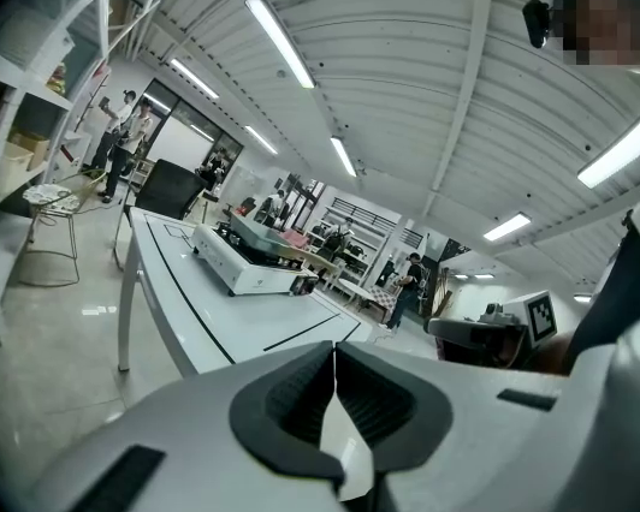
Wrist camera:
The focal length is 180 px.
depth to the stove: 0.4 meters
depth at pixel <492, 189>: 1.9 meters
additional distance pixel <270, 121> beyond pixel <466, 210>: 1.0 meters
